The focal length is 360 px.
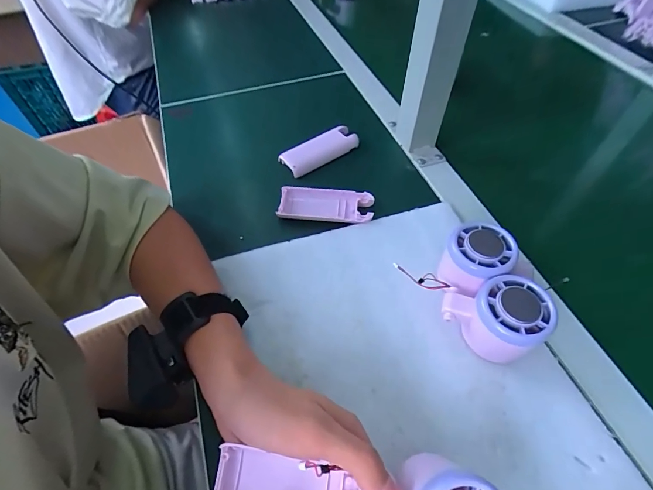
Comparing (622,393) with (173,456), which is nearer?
(622,393)

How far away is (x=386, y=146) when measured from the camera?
1.618ft

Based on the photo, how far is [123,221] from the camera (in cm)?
29.6

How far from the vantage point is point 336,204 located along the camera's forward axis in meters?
0.413

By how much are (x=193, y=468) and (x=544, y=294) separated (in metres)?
0.402

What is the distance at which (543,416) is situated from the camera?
0.268 m

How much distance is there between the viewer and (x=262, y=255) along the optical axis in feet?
1.188

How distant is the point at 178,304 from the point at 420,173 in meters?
0.323

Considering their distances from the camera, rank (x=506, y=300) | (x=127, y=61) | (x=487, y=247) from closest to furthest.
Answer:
1. (x=506, y=300)
2. (x=487, y=247)
3. (x=127, y=61)

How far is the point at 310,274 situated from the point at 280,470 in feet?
0.576

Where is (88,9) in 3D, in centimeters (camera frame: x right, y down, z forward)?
(-49.4, -49.0, 73.9)

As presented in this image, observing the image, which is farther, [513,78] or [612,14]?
[513,78]

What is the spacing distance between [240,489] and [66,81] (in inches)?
43.39

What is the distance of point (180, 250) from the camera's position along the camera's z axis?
306 millimetres

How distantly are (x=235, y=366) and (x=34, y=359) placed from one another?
129mm

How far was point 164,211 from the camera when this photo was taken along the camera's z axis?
0.327m

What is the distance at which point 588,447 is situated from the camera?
25.6 centimetres

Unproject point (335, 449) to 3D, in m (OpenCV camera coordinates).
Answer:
(0.005, 0.114, 0.196)

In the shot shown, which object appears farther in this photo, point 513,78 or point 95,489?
point 513,78

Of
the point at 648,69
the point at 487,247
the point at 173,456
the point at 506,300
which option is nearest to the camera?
the point at 506,300

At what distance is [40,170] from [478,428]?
14.39 inches

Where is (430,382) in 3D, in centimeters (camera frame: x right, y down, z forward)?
(8.3, 11.0, 28.3)

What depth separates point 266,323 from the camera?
319 mm
